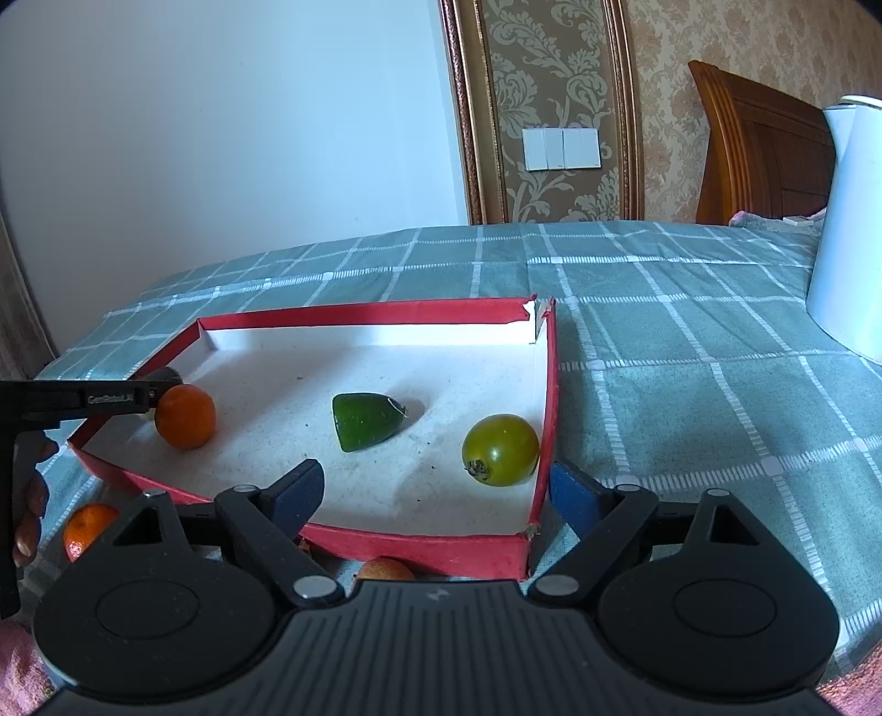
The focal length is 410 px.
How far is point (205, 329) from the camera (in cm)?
34.9
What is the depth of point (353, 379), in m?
0.281
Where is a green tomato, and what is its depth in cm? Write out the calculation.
Pixel: (500, 451)
Edge pixels: (500, 414), (500, 486)
Apparent span = 486 − 414 = 72 px
Actual span ≈ 3.2 cm
Depth = focal length × actual span / apparent span = 410 × 3.2 / 72 = 18.2 cm
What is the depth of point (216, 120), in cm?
67.1
